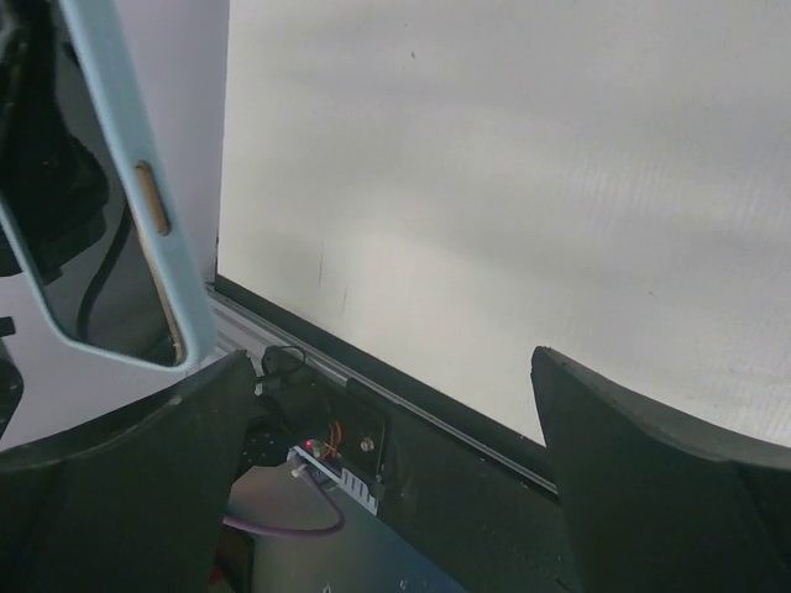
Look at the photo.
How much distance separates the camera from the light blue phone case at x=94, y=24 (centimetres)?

11.0 cm.

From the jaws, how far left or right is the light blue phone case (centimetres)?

Left 6.9 cm.

